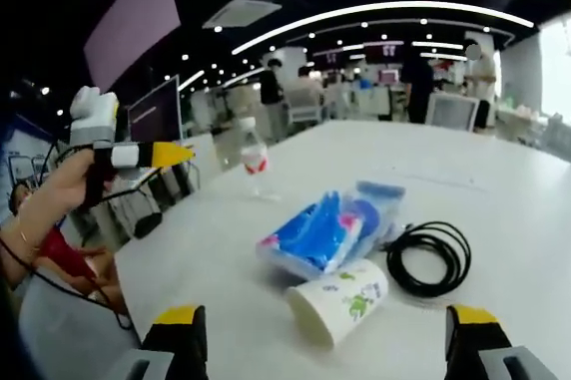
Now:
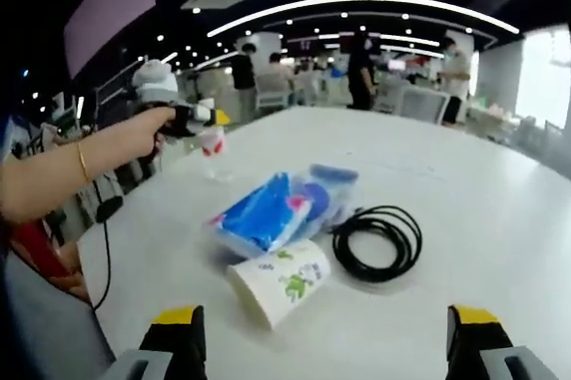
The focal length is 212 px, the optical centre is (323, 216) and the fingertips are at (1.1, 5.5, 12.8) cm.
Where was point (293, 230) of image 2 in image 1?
[348, 249]
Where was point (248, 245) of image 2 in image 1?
[305, 266]
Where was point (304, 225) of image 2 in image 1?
[358, 244]
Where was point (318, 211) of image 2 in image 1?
[370, 229]
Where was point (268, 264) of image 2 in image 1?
[331, 286]
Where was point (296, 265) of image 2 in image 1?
[358, 285]
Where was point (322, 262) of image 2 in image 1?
[382, 281]
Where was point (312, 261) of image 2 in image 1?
[373, 281]
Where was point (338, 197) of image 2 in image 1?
[388, 214]
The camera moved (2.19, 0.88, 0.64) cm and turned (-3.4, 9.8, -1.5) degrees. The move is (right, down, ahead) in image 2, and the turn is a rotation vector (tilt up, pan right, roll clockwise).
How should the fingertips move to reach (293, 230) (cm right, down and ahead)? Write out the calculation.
Same point in image 1: (348, 249)
Lens distortion: small
Without the rotation = (348, 249) rotated by (3.4, -9.8, 1.5) degrees = (311, 236)
Parallax in x = 311 - 293 = 18 px
Pixels from centre = 311 - 323 = -12 px
Depth = (focal length * move right - pixels from centre * move ahead) / parallax = (212 * 2.19 - (-12) * 0.64) / 18 = (464.28 - (-7.68)) / 18 = 471.96 / 18 = 26.2 cm
Right of the camera = (x - centre x) * depth / focal length = (293 - 323) * 26.2 / 212 = -3.7 cm
Down from the camera = (y - centre y) * depth / focal length = (230 - 216) * 26.2 / 212 = 1.7 cm
Offset = (right, down, depth) - fingertips = (-3.7, 1.7, 26.2) - (1.1, 5.5, 12.8) = (-4.8, -3.8, 13.4) cm
Would closing now pinch that exact spot? no
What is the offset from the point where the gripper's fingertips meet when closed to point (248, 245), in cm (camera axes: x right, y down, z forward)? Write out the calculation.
Same point in image 1: (305, 266)
Lens distortion: too large to triangulate
Depth by eye: about 21.1 cm
Right of the camera: about -7.9 cm
Down from the camera: about 3.1 cm
Offset = (right, down, depth) - fingertips = (-7.9, 3.1, 21.1) - (1.1, 5.5, 12.8) = (-9.0, -2.4, 8.3) cm
Would closing now pinch that exact spot? no
